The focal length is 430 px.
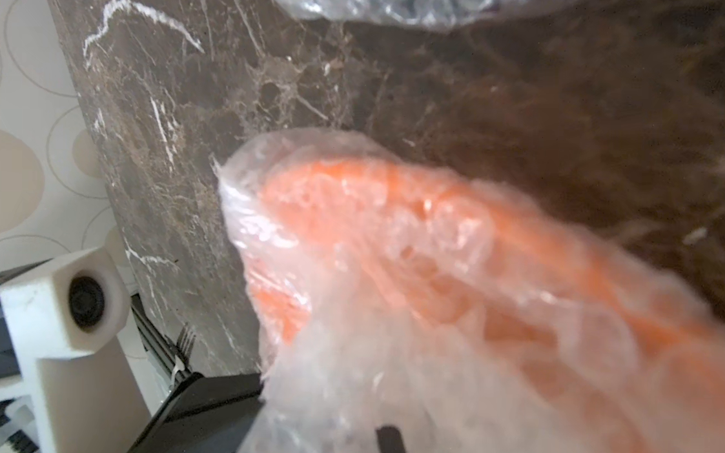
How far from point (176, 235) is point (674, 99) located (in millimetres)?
310

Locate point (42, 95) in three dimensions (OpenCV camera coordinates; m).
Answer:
(-0.333, -0.128, 0.451)

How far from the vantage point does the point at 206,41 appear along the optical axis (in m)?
0.187

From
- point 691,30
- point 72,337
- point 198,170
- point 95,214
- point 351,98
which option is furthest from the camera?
point 95,214

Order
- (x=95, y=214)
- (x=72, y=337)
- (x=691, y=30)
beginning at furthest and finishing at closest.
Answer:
1. (x=95, y=214)
2. (x=72, y=337)
3. (x=691, y=30)

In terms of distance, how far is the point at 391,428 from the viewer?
9.3 centimetres

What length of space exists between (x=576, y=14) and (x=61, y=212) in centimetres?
56.1

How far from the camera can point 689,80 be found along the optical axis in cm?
6.9

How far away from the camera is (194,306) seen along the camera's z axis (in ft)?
1.144

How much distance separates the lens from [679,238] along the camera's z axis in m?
0.078

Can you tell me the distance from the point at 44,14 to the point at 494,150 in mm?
517

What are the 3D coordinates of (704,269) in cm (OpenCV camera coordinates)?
(6.1, 0.7, 7.7)

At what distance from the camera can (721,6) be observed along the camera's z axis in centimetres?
6.3

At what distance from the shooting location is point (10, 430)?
0.166 metres

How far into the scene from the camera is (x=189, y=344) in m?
0.403

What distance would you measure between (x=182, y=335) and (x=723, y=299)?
0.419 meters

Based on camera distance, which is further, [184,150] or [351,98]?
[184,150]

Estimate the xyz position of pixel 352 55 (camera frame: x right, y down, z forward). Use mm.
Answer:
(-3, -47, 124)

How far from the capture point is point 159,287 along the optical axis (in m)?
0.421

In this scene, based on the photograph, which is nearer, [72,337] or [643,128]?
[643,128]

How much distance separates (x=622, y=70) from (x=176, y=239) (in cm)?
30.8

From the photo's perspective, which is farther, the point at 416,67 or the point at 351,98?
the point at 351,98
